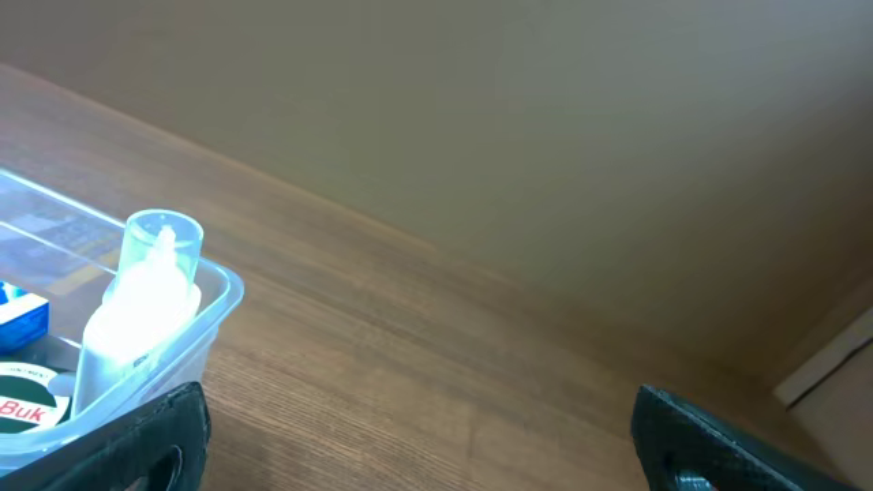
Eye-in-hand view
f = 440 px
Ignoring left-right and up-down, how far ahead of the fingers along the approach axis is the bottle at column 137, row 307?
The bottle at column 137, row 307 lies ahead of the gripper tips, along the gripper axis, by 9 cm.
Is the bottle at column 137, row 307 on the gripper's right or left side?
To reach the bottle at column 137, row 307, the hand has to go left.
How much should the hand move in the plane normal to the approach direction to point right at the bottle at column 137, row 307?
Aligning the claw with the bottle at column 137, row 307 in the gripper's own frame takes 13 cm to the left and 3 cm down.
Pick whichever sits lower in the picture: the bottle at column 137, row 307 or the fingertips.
The fingertips are lower in the picture.
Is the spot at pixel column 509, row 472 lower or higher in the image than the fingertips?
The spot at pixel column 509, row 472 is lower in the image.
